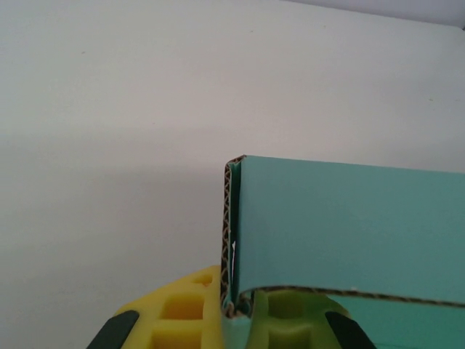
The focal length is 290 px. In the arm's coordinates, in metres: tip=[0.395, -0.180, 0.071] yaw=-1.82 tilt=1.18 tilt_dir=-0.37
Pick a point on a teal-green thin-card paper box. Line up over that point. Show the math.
Teal-green thin-card paper box: pixel (367, 236)
Going straight down, the gripper lands at: (235, 280)
Gap right in the image: about 0.023 m
Gap up in the image: about 0.001 m
Image right, in the arm's axes = (cos(yaw), sin(yaw)) = (cos(-1.82), sin(-1.82)) = (-0.247, -0.969)
Image up, in the arm's axes = (-sin(yaw), cos(yaw)) = (0.969, -0.247)
Move = gap right * image right + gap up * image up = 0.023 * (-0.247, -0.969) + 0.001 * (0.969, -0.247) = (-0.005, -0.023) m
Goal = tip + move = (0.395, -0.180) + (-0.005, -0.023) = (0.390, -0.203) m
Distance to move = sqrt((-0.005)^2 + (-0.023)^2) = 0.024 m
Already lined up (within 0.02 m)? 0.024 >= 0.02, so no
